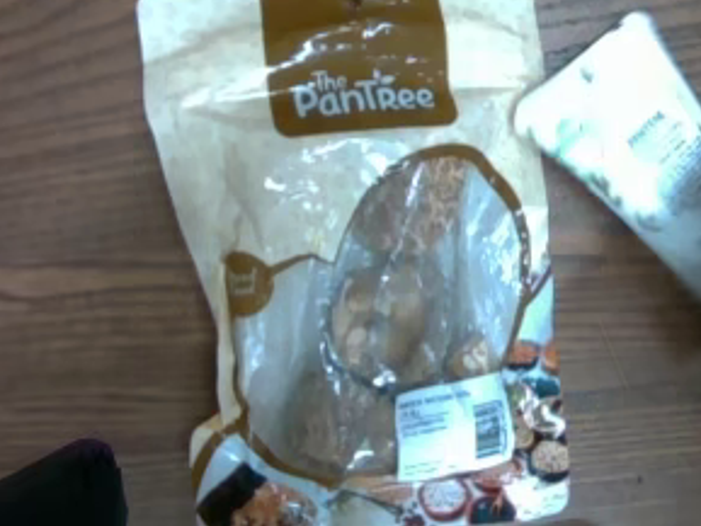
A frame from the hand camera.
Say the depth of pixel (219, 313). Report lengths in centimeters. Just the number.
Answer: 31.0
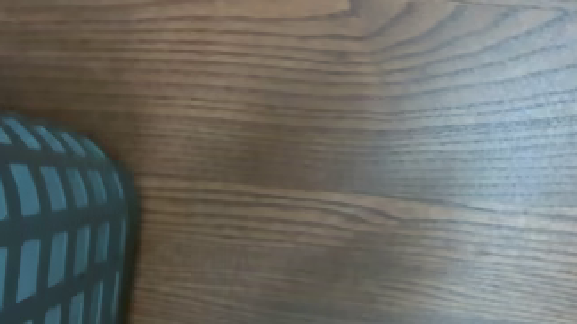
Say the depth of pixel (330, 113). Report lengths in centimeters. Just the number.
Answer: 36.2
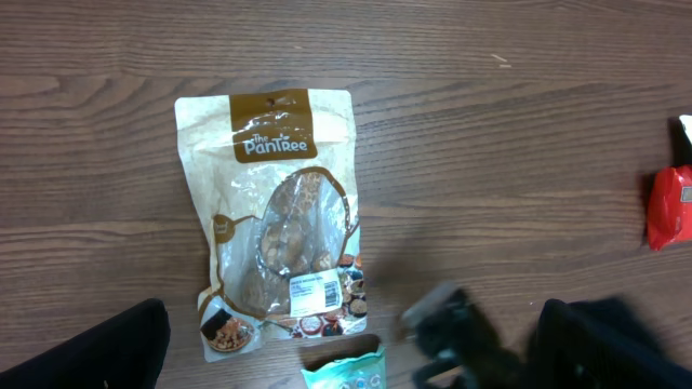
Say the depth of pixel (67, 64). Report lengths in centimeters. Just the number.
Answer: 28.9
